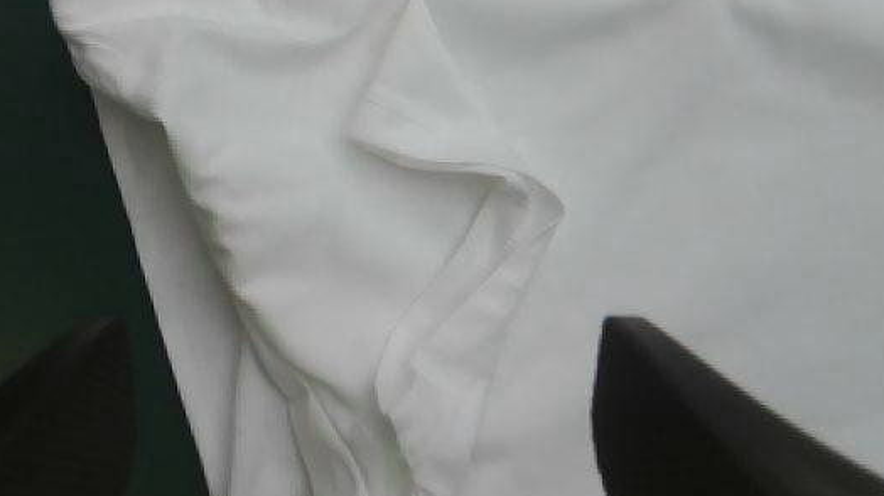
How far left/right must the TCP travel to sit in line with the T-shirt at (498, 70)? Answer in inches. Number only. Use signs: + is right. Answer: 2.0
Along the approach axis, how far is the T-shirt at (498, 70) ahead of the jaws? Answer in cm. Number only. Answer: 20.2
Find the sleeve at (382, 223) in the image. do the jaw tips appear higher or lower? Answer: lower
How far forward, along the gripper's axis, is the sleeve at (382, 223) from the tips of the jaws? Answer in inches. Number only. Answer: 6.9
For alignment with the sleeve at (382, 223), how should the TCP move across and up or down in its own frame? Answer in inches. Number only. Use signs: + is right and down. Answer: 0.3, 2.3
